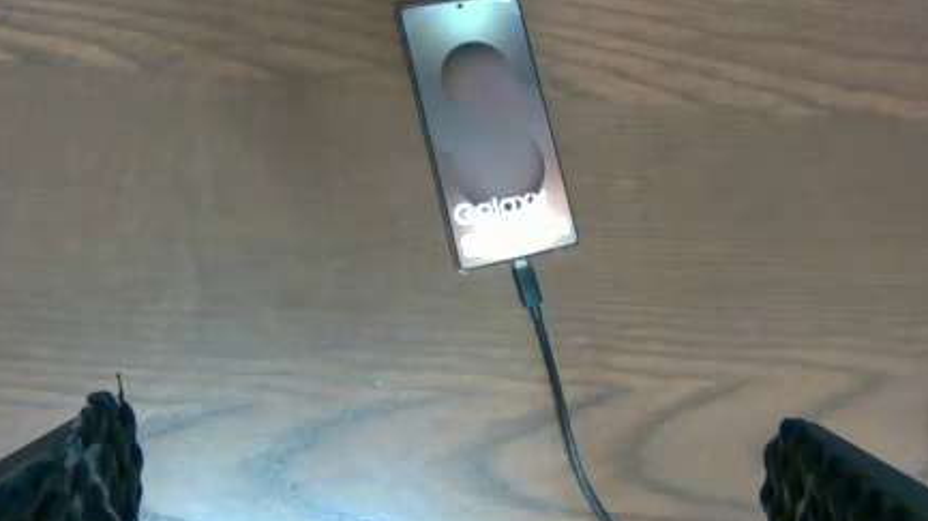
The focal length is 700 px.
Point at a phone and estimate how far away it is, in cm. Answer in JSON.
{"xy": [466, 39], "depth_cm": 42.3}
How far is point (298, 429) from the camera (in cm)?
37.6
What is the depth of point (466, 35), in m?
0.42
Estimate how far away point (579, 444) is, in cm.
41.1
